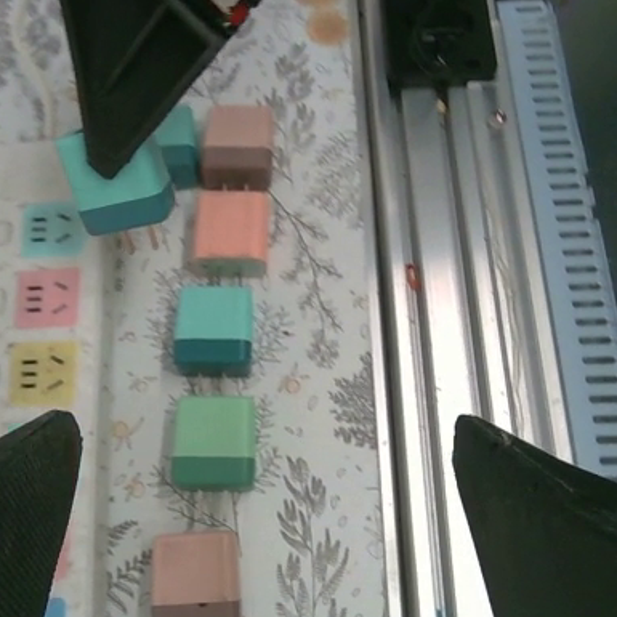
To line the gripper up with the metal rail at pixel (441, 282), it needs to move 10.3 centimeters right.
The approach-axis offset between the TCP and the metal rail at pixel (441, 282) is 18.3 centimeters.
